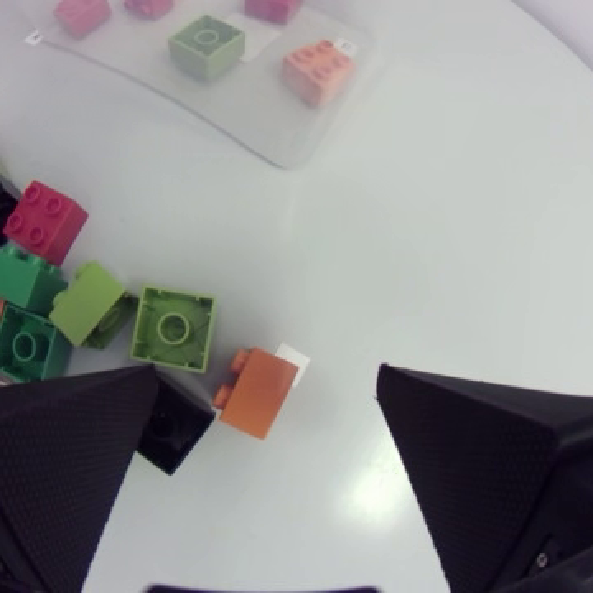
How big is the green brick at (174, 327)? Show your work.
True size ≈ 3.1 cm
Edge pixels: (168, 365), (180, 292)
Size in the image = √((180 - 168)² + (365 - 292)²) = 74 px
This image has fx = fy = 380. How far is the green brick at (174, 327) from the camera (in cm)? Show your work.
Distance = focal length × true size / size in the image = 380 × 3.1 / 74 = 15.9 cm
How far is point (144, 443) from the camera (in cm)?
13.5
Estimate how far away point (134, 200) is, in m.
0.178
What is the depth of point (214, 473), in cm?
15.4
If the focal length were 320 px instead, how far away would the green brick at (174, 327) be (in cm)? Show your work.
Distance = focal length × true size / size in the image = 320 × 3.1 / 74 = 13.4 cm
